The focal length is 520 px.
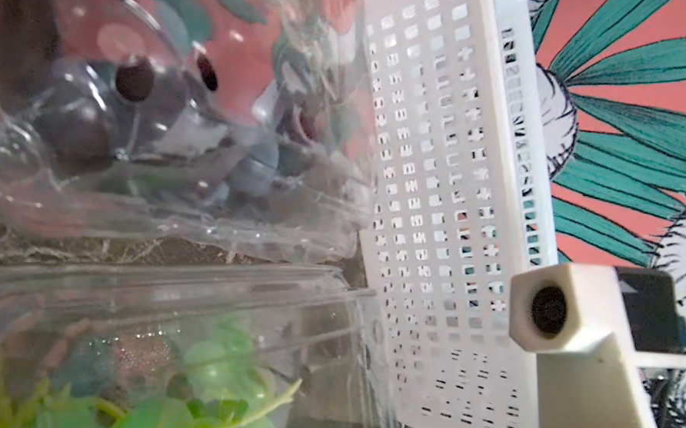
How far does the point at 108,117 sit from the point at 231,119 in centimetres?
3.2

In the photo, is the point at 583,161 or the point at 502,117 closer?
the point at 502,117

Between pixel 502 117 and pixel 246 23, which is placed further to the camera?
pixel 502 117

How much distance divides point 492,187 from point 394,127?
71mm

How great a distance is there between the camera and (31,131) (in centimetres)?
7.9

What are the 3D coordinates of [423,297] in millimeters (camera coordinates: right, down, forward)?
(49, 53, 364)

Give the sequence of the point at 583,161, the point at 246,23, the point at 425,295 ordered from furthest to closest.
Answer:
the point at 583,161 > the point at 425,295 > the point at 246,23

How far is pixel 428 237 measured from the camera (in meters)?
0.352

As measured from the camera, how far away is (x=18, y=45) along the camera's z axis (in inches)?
3.01

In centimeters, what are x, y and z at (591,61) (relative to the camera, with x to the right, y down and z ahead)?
(24.1, -14.2, 64.7)

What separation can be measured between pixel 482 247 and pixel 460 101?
0.079 metres

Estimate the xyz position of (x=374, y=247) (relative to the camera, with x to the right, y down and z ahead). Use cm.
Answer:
(1.8, 2.3, 38.1)

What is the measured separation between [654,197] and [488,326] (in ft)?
1.142

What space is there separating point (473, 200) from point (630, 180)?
0.352 meters

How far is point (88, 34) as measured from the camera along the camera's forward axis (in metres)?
0.080

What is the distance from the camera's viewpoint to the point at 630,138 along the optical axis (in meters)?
0.625

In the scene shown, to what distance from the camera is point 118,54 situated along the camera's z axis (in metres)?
0.084

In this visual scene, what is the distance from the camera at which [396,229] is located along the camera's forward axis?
0.367 meters

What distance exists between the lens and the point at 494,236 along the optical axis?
1.070 feet

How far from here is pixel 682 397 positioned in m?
0.575

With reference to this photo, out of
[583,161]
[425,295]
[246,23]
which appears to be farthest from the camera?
[583,161]

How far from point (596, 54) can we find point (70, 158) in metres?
0.649
